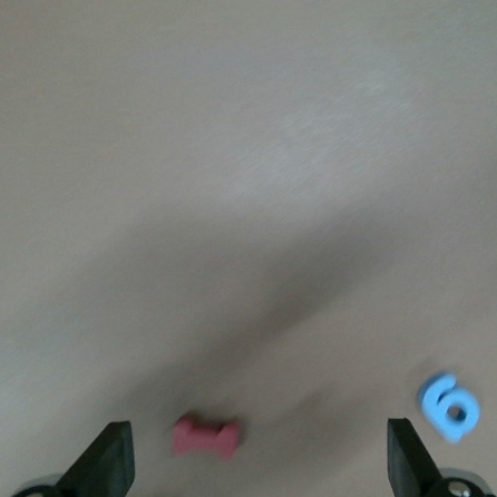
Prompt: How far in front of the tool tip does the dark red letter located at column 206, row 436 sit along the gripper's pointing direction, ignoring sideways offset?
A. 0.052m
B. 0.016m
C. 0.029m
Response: A. 0.052m

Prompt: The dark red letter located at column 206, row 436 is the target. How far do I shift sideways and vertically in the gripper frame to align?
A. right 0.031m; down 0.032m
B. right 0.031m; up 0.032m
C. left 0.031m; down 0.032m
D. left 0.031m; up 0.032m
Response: C. left 0.031m; down 0.032m

